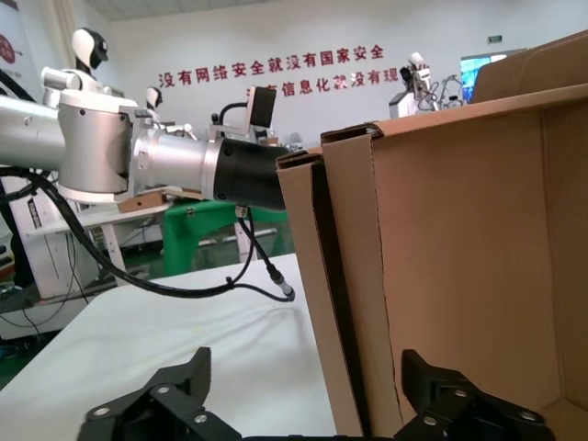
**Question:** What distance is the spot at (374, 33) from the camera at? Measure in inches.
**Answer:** Roughly 165.0 in from the viewpoint.

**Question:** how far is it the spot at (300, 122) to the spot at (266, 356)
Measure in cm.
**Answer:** Approximately 402.9 cm.

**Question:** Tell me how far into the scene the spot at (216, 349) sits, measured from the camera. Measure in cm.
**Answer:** That's 47.6 cm.

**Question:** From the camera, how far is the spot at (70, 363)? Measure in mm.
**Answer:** 482 mm, roughly.

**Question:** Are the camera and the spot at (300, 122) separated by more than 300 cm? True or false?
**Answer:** True.

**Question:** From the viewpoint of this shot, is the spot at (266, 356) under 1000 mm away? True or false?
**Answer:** True.

